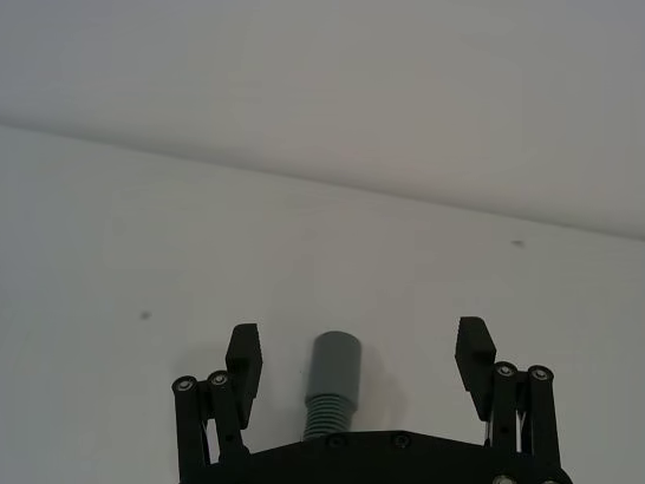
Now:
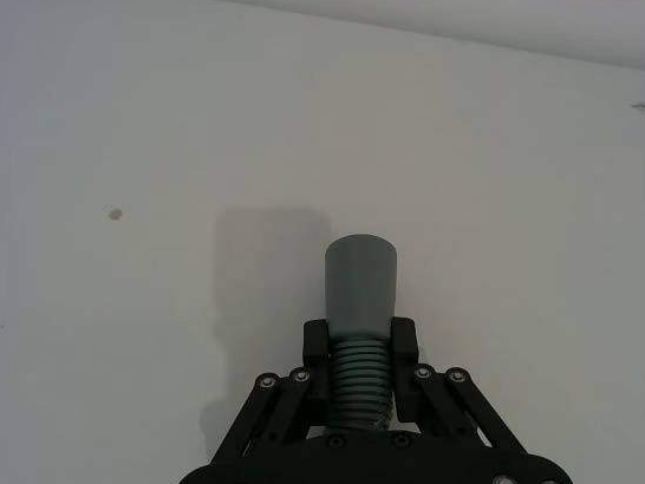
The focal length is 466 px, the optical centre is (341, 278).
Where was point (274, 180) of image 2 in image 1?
[262, 297]
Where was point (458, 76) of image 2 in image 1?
[394, 225]
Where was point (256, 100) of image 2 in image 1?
[249, 240]
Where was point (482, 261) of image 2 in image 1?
[412, 356]
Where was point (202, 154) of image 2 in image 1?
[209, 277]
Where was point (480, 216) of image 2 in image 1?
[410, 324]
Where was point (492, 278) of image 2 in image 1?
[419, 368]
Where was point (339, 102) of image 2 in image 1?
[309, 242]
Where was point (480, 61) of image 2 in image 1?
[409, 216]
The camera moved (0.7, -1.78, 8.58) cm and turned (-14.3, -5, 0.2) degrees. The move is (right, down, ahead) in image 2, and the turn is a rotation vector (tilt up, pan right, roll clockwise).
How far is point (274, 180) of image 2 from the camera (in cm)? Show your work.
Match in image 1: (262, 297)
Lens distortion: small
Without the rotation = (262, 297) rotated by (14.3, 5, -0.2) degrees = (302, 180)
Parallax in x = 302 - 274 = 28 px
Pixels from centre = 302 - 341 = -39 px
Depth = (focal length * move right - pixels from centre * move ahead) / parallax = (466 * 0.7 - (-39) * 8.58) / 28 = (326.2 - (-334.62)) / 28 = 660.82 / 28 = 23.6 cm
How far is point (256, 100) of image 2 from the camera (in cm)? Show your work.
Match in image 1: (249, 240)
Lens distortion: small
Without the rotation = (249, 240) rotated by (14.3, 5, -0.2) degrees = (287, 119)
Parallax in x = 287 - 256 = 31 px
Pixels from centre = 287 - 341 = -54 px
Depth = (focal length * move right - pixels from centre * move ahead) / parallax = (466 * 0.7 - (-54) * 8.58) / 31 = (326.2 - (-463.32)) / 31 = 789.52 / 31 = 25.5 cm
